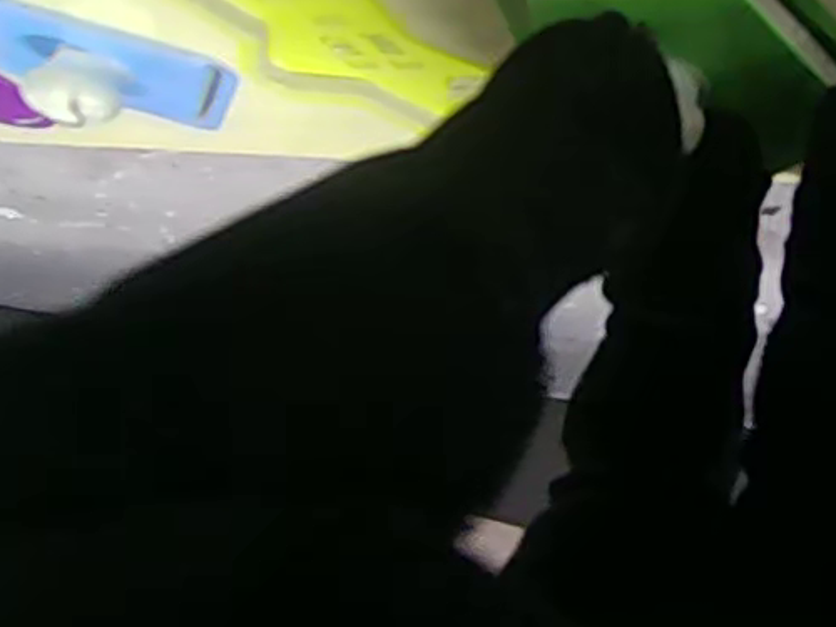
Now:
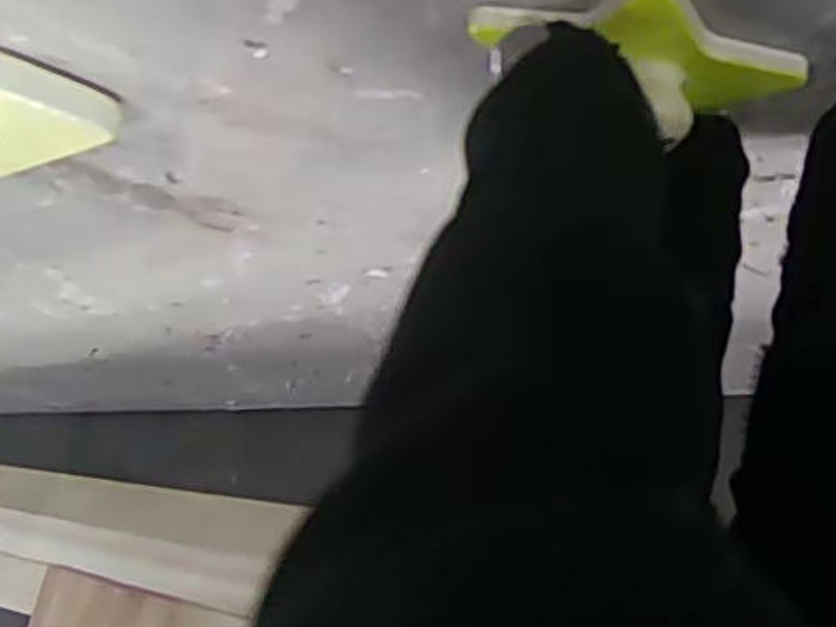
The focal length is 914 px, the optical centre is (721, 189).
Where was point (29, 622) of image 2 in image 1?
out of view
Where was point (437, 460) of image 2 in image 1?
on the gripper
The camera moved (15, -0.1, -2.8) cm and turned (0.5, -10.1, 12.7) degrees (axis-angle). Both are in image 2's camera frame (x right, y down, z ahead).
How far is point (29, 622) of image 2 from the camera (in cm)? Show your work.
Same point in image 1: out of view, so can't triangulate
Depth ≈ 64.4 cm
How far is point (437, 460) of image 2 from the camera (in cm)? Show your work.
Same point in image 1: it moves with the camera, so can't triangulate
Depth ≈ 6.1 cm
